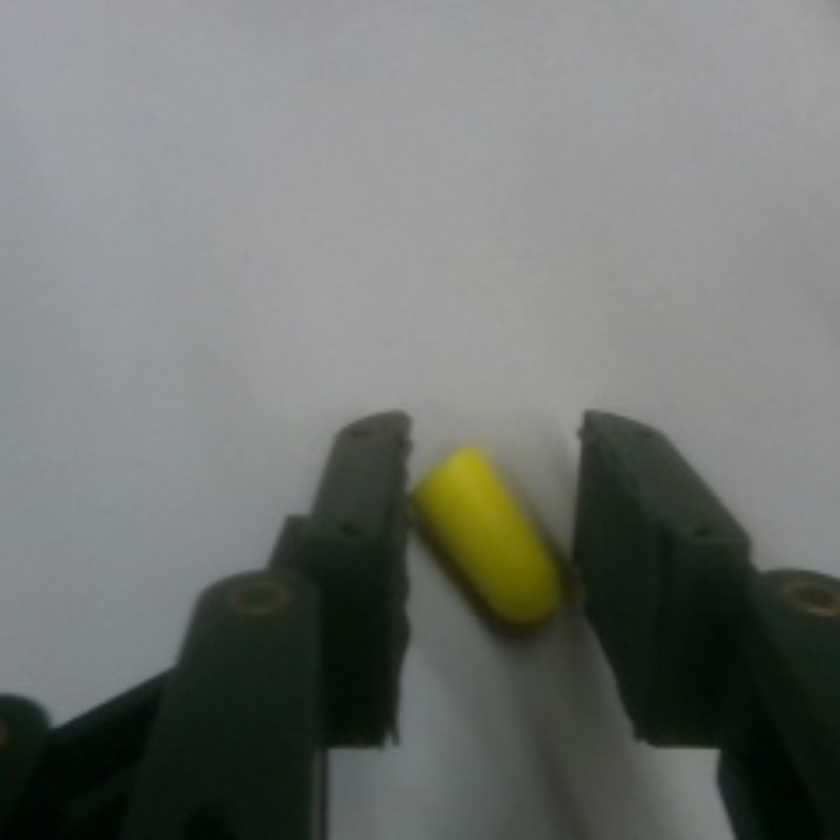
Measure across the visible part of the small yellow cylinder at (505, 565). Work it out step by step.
Actual size ≈ 2.8 cm
Opposite edges: (434, 469), (547, 621)
Size in the image = sqrt((547 - 434)^2 + (621 - 469)^2) = 189 px
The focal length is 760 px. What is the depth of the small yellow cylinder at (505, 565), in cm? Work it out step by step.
Depth = focal length * actual size / size in the image = 760 * 2.8 / 189 = 11.3 cm
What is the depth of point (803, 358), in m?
0.12
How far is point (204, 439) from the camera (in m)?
0.12
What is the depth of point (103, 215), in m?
0.13
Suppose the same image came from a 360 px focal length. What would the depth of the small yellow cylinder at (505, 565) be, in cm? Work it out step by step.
Depth = focal length * actual size / size in the image = 360 * 2.8 / 189 = 5.3 cm
